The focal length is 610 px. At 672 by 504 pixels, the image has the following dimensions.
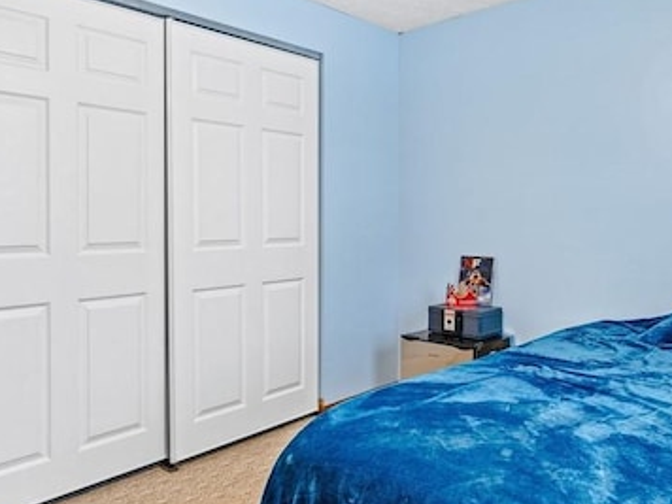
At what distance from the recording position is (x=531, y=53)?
3131mm

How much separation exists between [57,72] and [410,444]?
197cm

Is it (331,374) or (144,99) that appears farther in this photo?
(331,374)

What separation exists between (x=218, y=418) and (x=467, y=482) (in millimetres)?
2037

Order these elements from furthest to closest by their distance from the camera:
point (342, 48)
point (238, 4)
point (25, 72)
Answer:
point (342, 48)
point (238, 4)
point (25, 72)

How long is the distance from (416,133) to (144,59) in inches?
67.7

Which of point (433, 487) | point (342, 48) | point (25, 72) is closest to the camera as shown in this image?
point (433, 487)

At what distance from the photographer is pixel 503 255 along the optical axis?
10.9ft

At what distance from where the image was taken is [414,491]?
3.70 feet

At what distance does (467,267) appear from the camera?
3462 millimetres

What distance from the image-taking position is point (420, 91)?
145 inches

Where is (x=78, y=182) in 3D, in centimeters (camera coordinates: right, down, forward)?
(-101, -28, 245)

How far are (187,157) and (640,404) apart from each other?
2.08 meters

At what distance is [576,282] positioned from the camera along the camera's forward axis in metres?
3.01

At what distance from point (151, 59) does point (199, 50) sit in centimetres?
24

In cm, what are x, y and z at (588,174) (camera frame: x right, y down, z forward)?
(126, -39, 294)

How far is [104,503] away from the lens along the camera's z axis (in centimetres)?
246

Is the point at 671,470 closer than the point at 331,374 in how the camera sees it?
Yes

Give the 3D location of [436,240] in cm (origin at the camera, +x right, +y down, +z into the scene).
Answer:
(62, -7, 364)

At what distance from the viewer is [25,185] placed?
2315mm

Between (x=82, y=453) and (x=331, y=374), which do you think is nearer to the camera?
(x=82, y=453)

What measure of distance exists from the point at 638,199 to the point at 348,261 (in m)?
1.60

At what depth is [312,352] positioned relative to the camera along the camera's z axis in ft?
11.2
